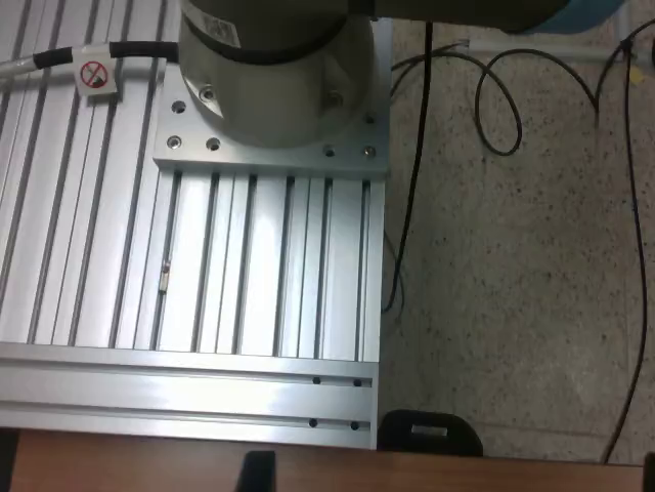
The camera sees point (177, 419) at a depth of 456 millimeters.
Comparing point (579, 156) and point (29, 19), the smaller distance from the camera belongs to point (29, 19).
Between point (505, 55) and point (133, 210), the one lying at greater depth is point (505, 55).
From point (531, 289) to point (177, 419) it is 979 millimeters.
